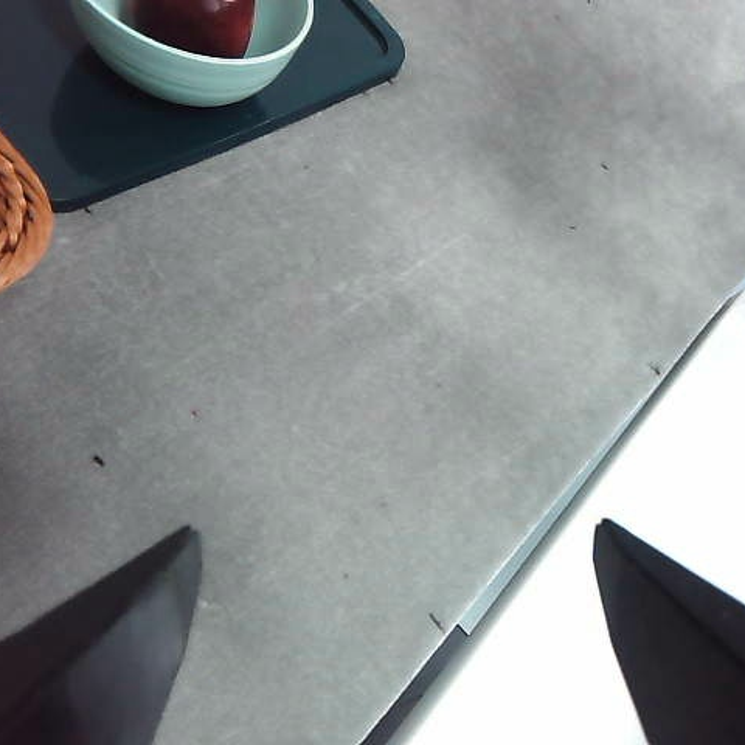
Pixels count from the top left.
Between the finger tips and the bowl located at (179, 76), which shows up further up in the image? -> The bowl located at (179, 76) is further up in the image.
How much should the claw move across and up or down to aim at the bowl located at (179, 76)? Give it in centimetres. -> Correction is 10.3cm left and 8.5cm up.
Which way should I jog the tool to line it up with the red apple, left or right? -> left
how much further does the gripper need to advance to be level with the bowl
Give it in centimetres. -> Something like 25.1cm.
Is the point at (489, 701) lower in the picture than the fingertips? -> Yes.
